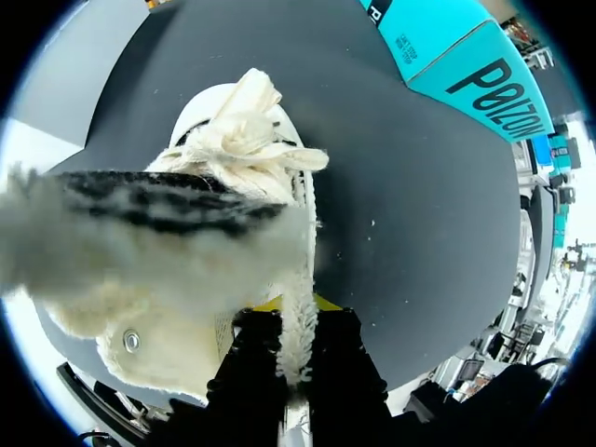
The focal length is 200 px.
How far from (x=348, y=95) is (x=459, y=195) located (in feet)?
0.578

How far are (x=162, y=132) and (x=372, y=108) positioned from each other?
19.9cm

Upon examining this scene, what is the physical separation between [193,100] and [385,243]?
215 millimetres

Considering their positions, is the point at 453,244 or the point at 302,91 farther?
the point at 453,244

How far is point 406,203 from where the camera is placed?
0.547 feet

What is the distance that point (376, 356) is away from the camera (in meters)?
0.166

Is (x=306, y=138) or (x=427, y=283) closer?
(x=306, y=138)

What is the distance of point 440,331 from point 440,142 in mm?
243

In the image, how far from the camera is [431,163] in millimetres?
173

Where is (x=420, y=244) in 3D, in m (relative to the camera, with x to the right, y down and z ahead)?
(0.122, 0.023, 0.171)

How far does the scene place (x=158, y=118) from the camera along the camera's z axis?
129 millimetres

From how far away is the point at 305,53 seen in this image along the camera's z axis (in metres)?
0.150

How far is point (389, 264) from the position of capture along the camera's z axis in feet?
0.539

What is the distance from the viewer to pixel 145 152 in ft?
0.421

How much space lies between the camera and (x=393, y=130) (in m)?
0.165

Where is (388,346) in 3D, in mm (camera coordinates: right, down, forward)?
(98, 139, 168)

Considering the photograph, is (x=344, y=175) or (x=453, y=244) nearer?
(x=344, y=175)

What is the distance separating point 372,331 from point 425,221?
124 mm

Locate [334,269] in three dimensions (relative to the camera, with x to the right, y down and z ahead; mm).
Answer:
(29, 40, 156)

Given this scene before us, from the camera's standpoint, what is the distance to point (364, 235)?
159mm

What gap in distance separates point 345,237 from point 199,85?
194 millimetres
